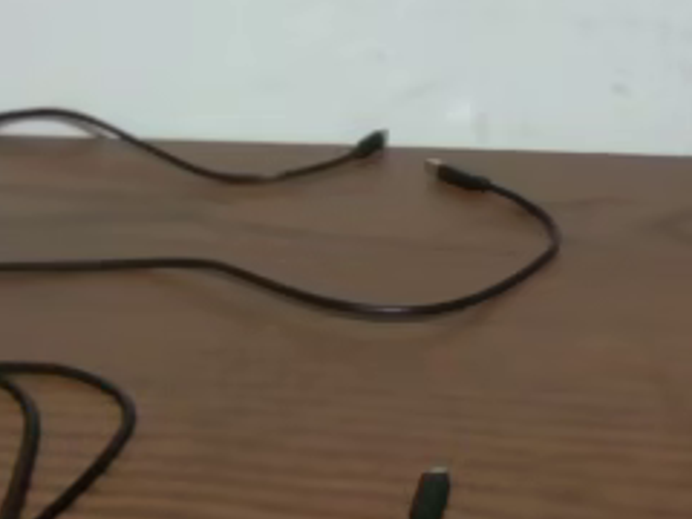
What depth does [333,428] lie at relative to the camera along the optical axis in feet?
1.264

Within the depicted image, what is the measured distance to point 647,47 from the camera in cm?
56.2

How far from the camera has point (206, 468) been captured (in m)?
0.374

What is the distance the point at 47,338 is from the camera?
46.7cm

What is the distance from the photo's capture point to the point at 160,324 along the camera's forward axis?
0.468 metres

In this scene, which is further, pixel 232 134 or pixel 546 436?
pixel 232 134

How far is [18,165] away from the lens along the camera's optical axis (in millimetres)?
647

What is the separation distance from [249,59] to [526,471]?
1.215 ft

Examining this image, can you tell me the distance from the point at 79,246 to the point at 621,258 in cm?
28.8

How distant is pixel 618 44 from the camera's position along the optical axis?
56.5 cm

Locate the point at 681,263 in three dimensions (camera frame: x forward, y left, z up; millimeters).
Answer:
(470, -175, -1)

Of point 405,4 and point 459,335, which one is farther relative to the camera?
point 405,4

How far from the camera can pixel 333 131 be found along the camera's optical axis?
0.640 metres

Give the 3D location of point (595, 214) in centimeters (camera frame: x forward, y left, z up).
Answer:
(52.7, -14.3, 2.6)

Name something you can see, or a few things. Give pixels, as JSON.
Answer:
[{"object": "short black cable", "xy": [431, 497]}, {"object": "long black cable", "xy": [396, 312]}]

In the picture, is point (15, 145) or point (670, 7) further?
point (15, 145)

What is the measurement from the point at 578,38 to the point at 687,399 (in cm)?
27.8

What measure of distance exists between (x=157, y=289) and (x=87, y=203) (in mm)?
118
